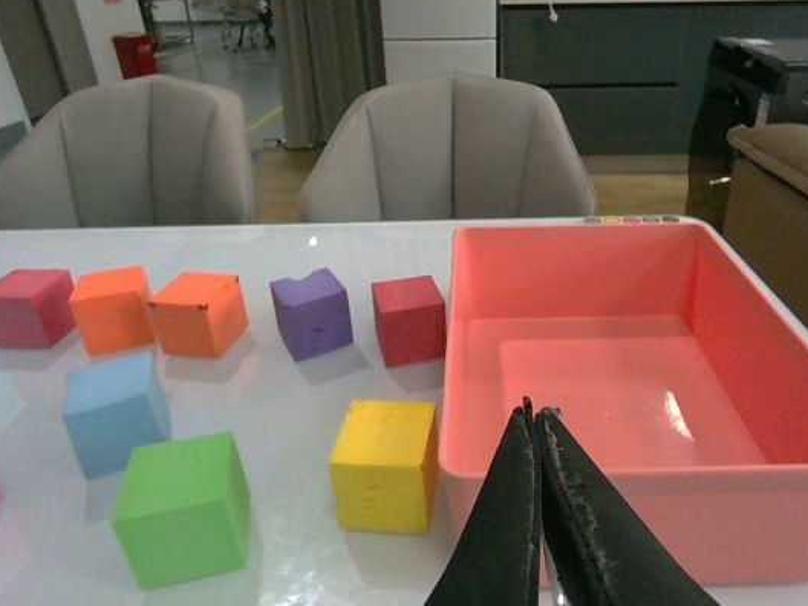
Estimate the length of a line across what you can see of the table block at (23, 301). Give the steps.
Physical size ≈ 8.1 cm
Edge pixels: (23, 270), (23, 348)
Apparent size = 348 - 270 = 78 px
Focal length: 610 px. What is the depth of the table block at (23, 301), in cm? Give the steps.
Depth = focal length · physical size / apparent size = 610 · 8.1 / 78 = 63.3 cm
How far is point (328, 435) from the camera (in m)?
0.495
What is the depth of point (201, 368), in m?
0.582
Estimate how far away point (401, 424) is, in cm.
40.6
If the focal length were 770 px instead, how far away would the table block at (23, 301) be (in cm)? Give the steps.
Depth = focal length · physical size / apparent size = 770 · 8.1 / 78 = 80.0 cm
